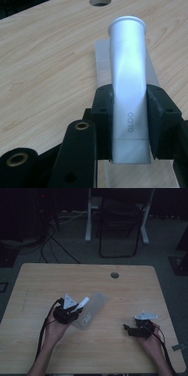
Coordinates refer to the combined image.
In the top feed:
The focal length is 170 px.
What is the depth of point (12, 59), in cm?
27.6
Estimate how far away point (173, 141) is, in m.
0.079
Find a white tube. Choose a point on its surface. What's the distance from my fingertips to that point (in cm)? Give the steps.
Where the fingertips would meet: at (128, 103), depth ~ 11.2 cm
White tube: at (128, 74), depth ~ 10.4 cm
Ahead = object depth - fingertip depth = 10.4 - 11.2 = -0.8 cm
Right of the fingertips ~ -0.1 cm
Down from the fingertips ~ -1.8 cm
Distance = sqrt(ahead**2 + right**2 + down**2) = sqrt((-0.8)**2 + (-0.1)**2 + (-1.8)**2) = 2.0 cm
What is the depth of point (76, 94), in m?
0.232
